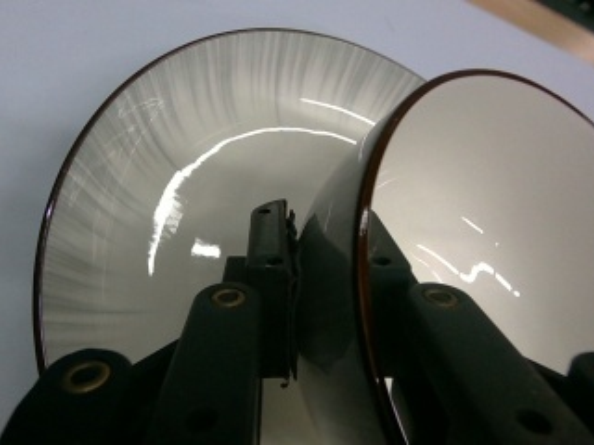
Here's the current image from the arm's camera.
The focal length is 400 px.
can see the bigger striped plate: True.
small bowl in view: True.
